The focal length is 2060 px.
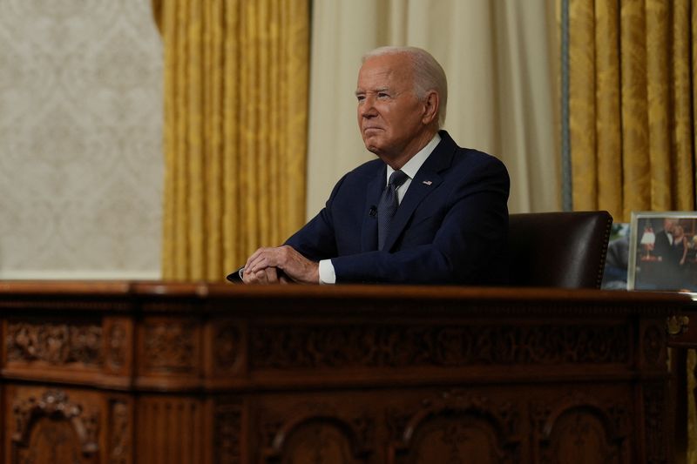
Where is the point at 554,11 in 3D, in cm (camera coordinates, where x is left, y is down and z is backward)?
(-98, -105, -979)

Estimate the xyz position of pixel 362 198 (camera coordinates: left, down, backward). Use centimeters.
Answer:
(-5, -12, -723)

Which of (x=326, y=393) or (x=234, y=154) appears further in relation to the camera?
(x=234, y=154)

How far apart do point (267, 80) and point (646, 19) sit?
3.13m

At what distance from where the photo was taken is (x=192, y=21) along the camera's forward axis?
37.1ft

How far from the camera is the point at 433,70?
7.21m

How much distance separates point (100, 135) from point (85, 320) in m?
7.92

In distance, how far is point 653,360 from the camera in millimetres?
5051

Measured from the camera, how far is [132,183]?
11.9 m

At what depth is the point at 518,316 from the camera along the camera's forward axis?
15.1 feet

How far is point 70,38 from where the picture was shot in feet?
39.4

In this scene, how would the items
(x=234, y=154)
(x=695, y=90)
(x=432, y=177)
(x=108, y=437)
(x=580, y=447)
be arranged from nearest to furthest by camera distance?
(x=108, y=437) → (x=580, y=447) → (x=432, y=177) → (x=695, y=90) → (x=234, y=154)

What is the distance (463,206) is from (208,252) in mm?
5188

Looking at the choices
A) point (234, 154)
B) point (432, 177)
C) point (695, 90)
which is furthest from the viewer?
point (234, 154)

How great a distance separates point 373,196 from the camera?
7004 mm

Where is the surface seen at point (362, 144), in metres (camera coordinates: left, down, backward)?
(-0.07, -0.44, -10.34)

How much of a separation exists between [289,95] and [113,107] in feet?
4.46

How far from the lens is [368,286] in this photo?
4.14 meters

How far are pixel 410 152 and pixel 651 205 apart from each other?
6.36ft

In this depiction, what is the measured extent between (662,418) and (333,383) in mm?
1233

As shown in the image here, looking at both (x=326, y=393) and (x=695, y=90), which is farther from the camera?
(x=695, y=90)

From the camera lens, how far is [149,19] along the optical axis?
12.0 metres

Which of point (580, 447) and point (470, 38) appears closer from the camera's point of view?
point (580, 447)
